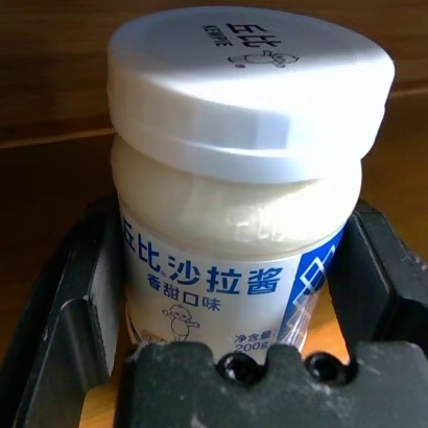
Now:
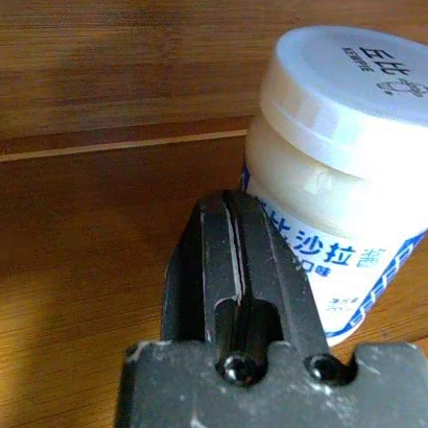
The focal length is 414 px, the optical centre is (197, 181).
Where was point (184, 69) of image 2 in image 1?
hidden
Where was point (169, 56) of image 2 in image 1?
hidden
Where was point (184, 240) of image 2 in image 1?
on the gripper
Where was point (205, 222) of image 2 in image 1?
on the gripper
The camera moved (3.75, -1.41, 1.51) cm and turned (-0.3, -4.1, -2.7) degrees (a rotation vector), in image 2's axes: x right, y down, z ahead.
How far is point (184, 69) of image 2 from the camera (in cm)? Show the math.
In image 1: hidden, so can't triangulate
Depth ≈ 22.1 cm
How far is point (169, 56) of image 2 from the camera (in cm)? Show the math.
In image 1: hidden, so can't triangulate
Depth ≈ 21.4 cm
